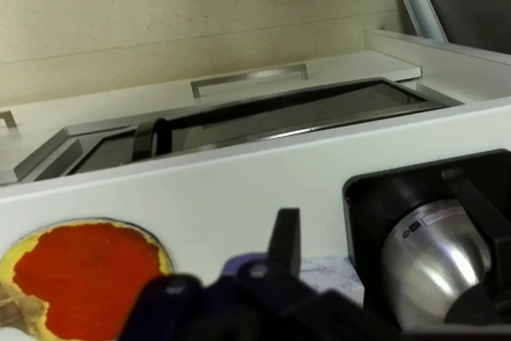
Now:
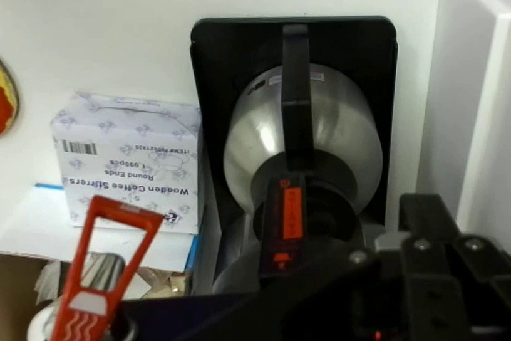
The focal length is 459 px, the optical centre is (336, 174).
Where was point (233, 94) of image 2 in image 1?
[380, 240]
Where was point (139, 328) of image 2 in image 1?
out of view
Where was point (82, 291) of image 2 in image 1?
out of view
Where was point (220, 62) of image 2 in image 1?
[369, 212]
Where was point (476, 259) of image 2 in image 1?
on the gripper
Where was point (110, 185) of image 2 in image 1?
out of view
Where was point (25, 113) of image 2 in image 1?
hidden
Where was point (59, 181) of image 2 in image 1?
out of view
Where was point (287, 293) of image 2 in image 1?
on the gripper
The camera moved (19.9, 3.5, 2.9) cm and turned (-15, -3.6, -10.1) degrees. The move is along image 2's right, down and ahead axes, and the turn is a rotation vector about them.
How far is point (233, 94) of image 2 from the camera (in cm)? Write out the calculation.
Same point in image 1: (380, 240)
Lens distortion: small
Without the rotation = (380, 240) rotated by (15, 3.6, 10.1) degrees = (407, 129)
Shift in x = 407 − 233 = 174 px
Pixels from centre = 407 − 336 = 71 px
Depth = (focal length × move right − pixels from centre × move ahead) ÷ shift = (459 × 19.9 − 71 × 2.9) ÷ 174 = (9134.1 − 205.9) ÷ 174 = 8928.2 ÷ 174 = 51.3 cm
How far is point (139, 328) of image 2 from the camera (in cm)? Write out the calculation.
Same point in image 1: out of view, so can't triangulate
Depth ≈ 20.7 cm
